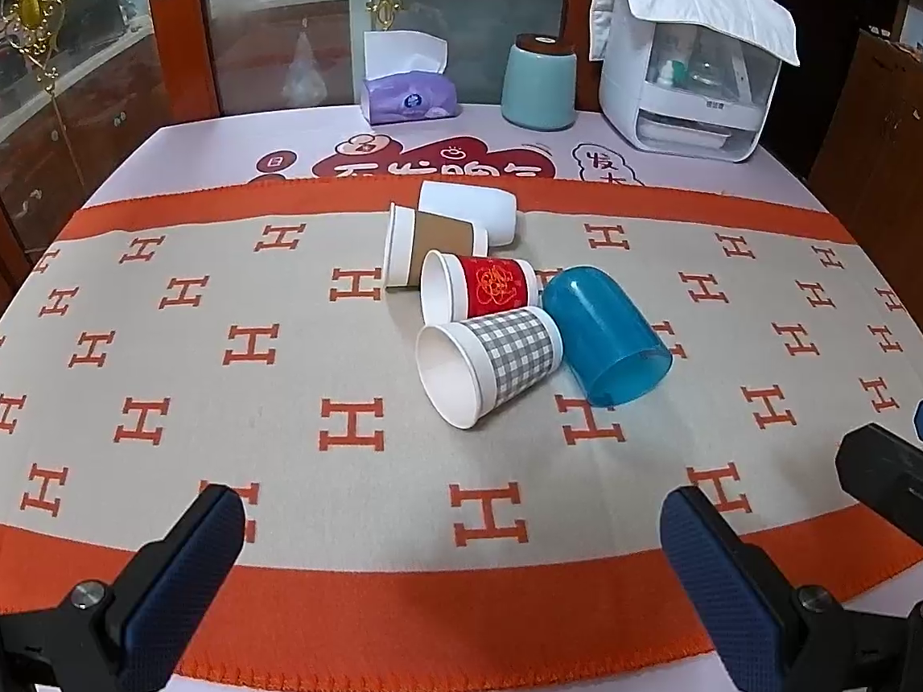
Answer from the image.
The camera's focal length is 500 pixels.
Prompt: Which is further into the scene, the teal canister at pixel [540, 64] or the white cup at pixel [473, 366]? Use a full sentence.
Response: As for the teal canister at pixel [540, 64] and the white cup at pixel [473, 366], the farther away is the teal canister.

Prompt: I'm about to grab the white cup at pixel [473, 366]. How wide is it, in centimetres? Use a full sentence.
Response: For the white cup at pixel [473, 366], the width is 5.9 cm.

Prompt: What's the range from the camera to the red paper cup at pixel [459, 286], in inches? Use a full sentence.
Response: The red paper cup at pixel [459, 286] has a depth from the camera of 14.0 in.

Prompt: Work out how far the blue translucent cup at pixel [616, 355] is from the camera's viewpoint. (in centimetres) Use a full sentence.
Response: The depth of the blue translucent cup at pixel [616, 355] is 32.2 cm.

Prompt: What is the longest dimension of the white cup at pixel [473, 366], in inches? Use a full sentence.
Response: Measured along its longest side, the white cup at pixel [473, 366] is about 4.2 in.

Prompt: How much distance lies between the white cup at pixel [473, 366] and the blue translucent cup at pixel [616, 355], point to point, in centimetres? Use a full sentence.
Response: In the real scene, the white cup at pixel [473, 366] and the blue translucent cup at pixel [616, 355] are separated by 10.0 cm, point to point.

